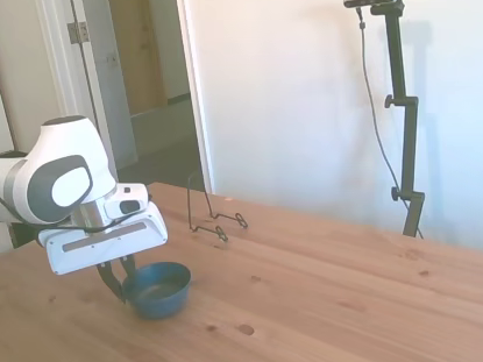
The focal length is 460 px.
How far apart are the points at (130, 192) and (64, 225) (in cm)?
12.2
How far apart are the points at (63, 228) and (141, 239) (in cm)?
12.9
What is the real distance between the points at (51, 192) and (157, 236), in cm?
21.9
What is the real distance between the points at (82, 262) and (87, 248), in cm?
2.7
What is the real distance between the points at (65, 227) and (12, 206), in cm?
14.7
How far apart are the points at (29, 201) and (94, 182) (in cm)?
11.7
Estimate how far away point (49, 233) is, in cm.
75.9
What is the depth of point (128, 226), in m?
0.768
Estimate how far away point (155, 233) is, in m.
0.776
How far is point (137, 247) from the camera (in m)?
0.778
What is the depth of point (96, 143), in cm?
71.5
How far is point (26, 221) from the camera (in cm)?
64.5
